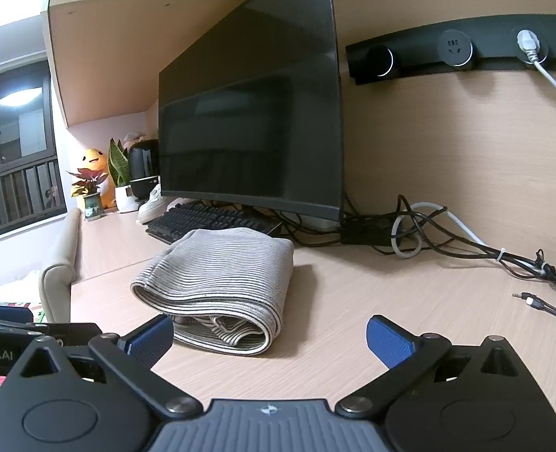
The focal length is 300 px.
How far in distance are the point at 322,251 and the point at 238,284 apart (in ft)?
0.84

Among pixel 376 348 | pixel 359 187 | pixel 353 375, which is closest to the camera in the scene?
pixel 376 348

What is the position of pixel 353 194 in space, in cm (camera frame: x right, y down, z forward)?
(15.5, -6.5, 59.4)

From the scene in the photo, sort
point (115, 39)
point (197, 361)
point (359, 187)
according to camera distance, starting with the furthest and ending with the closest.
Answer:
point (115, 39) → point (359, 187) → point (197, 361)

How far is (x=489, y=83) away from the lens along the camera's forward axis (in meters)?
0.32

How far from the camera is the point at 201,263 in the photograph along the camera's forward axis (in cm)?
32.9

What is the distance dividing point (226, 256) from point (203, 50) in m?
0.55

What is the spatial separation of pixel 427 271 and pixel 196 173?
0.54 meters

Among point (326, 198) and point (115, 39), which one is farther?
point (115, 39)

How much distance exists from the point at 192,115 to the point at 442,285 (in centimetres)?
65.1

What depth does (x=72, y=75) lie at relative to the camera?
33.46 inches

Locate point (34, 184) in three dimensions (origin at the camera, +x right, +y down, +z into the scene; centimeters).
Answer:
(-338.3, -66.6, 310.0)

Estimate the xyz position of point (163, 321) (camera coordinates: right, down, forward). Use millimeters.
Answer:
(-48, 40, 115)

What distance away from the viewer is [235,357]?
0.856 feet

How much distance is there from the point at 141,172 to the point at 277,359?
123.4 cm

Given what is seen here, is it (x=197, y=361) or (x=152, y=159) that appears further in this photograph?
(x=152, y=159)

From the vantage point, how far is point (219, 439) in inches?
1.70

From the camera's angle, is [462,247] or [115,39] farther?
[115,39]

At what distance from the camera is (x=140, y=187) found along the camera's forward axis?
4.208 feet

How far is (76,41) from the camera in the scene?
59.7 centimetres

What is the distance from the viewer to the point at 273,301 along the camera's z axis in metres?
0.27

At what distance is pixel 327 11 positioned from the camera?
317mm

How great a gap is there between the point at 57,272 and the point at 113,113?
5.908ft
